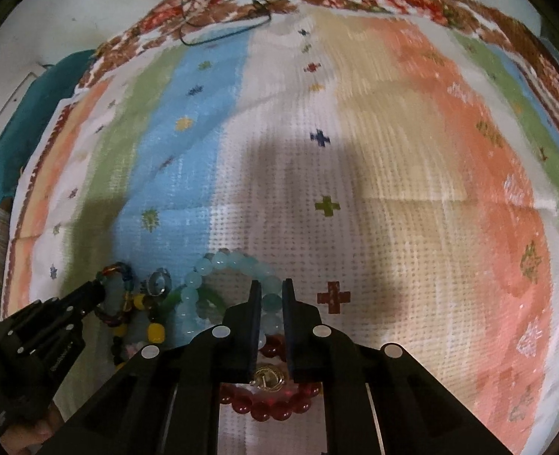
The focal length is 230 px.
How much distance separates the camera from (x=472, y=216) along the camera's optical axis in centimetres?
12.8

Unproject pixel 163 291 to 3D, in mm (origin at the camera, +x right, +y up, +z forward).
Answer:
(-87, -47, 151)

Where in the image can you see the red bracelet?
(272, 403)

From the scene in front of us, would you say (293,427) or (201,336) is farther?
(293,427)

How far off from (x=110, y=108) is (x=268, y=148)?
33.5cm

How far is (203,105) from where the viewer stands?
0.711ft

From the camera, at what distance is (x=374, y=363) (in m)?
0.066

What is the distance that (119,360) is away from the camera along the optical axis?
136mm

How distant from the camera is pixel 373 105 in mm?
176

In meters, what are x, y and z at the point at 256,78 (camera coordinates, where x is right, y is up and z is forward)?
(-0.024, 0.166, 0.217)

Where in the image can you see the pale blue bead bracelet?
(201, 276)

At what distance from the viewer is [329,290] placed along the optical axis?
5.18 inches

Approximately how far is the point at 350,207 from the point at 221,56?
28.5cm

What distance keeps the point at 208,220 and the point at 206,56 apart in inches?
11.13

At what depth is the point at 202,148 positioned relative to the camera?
0.188m

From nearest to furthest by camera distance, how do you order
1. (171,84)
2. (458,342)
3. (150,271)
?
1. (458,342)
2. (150,271)
3. (171,84)

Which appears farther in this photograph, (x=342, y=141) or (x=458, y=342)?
(x=342, y=141)

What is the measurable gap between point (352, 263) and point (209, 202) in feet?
0.361

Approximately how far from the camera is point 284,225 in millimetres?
152
